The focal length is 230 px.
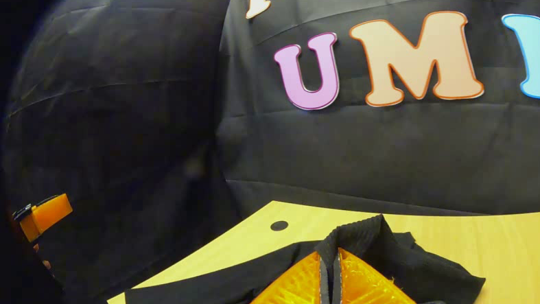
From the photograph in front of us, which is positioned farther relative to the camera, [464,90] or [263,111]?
[263,111]

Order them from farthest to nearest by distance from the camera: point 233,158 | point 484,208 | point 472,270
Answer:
point 233,158 → point 484,208 → point 472,270

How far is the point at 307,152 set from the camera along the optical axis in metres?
0.89

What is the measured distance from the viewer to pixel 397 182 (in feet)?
2.11

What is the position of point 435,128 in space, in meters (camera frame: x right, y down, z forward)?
(0.465, -0.090, 0.521)

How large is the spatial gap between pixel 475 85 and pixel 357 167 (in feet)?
1.66

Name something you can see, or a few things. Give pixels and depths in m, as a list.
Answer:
- black garment (213, 291): 0.390 m

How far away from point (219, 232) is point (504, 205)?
4.269ft

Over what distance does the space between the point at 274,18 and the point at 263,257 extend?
1.01 meters

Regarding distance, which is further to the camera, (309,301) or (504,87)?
(504,87)

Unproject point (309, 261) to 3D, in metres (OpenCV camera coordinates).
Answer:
(0.020, 0.072, 0.116)

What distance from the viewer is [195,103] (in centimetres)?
105.3

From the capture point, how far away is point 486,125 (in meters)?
0.40

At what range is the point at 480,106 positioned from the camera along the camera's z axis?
40.2cm

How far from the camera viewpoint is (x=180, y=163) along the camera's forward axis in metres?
1.01

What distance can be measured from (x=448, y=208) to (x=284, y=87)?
792mm

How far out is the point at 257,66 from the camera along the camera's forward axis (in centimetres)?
97.1

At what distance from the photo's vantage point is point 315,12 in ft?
2.30
